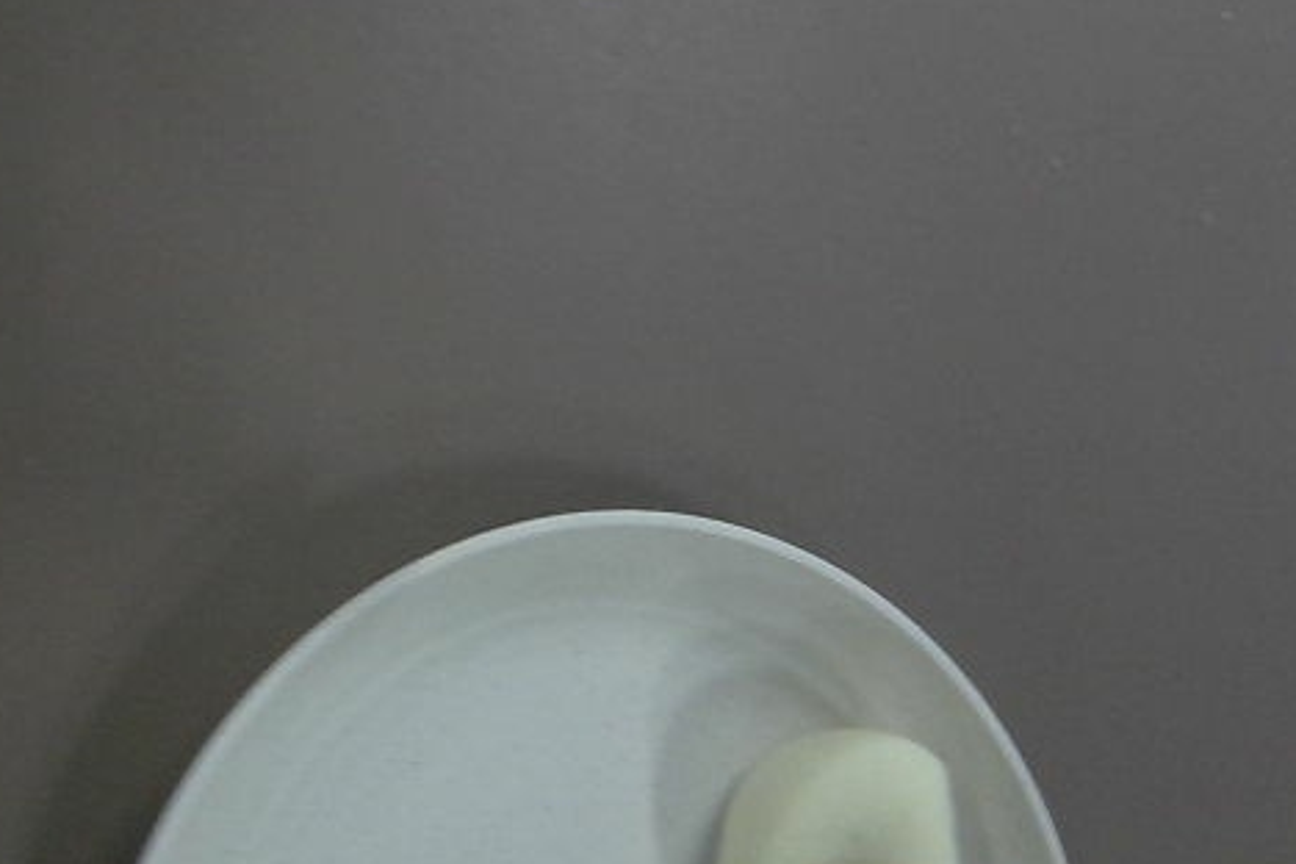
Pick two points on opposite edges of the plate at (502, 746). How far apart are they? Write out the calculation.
True size ≈ 15.7 cm
Edges: (225, 725), (998, 725)
Size in pixels = 998 - 225 = 773 px
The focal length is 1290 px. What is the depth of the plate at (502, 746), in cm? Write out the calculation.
Distance = focal length × true size / size in pixels = 1290 × 15.7 / 773 = 26.2 cm
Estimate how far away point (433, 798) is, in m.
0.26
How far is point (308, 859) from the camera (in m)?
0.24
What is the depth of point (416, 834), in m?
0.25
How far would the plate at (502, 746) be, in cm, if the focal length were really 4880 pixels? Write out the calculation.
Distance = focal length × true size / size in pixels = 4880 × 15.7 / 773 = 99.1 cm
